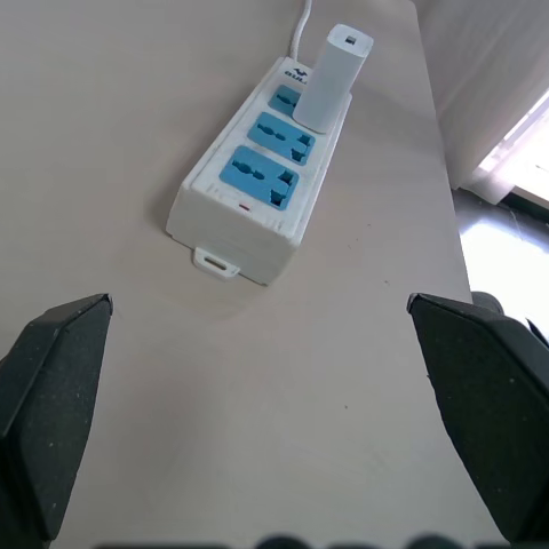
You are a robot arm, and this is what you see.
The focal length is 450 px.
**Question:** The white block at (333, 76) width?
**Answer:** roughly 2.1 centimetres

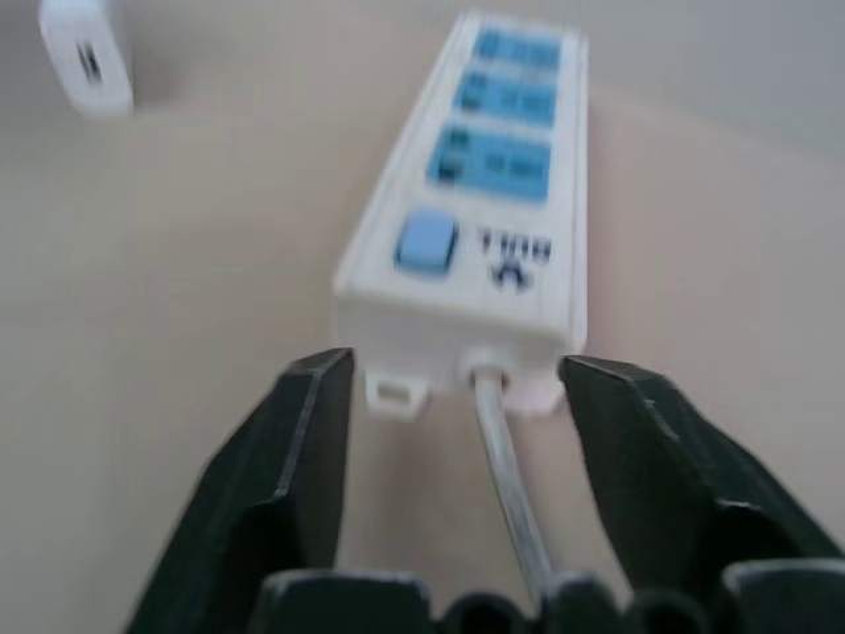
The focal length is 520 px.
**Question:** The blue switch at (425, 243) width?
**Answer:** roughly 1.3 centimetres

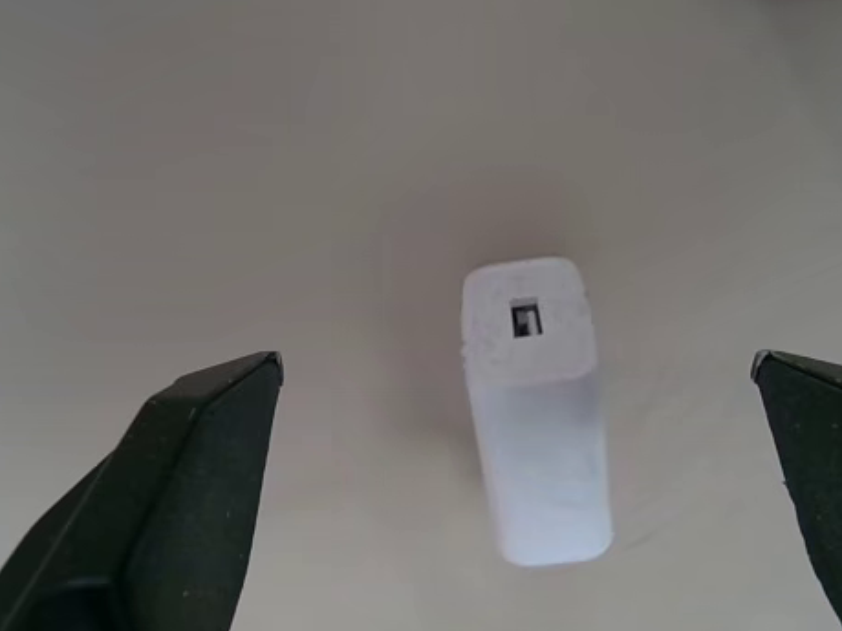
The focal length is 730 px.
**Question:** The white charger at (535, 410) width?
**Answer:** roughly 2.0 centimetres

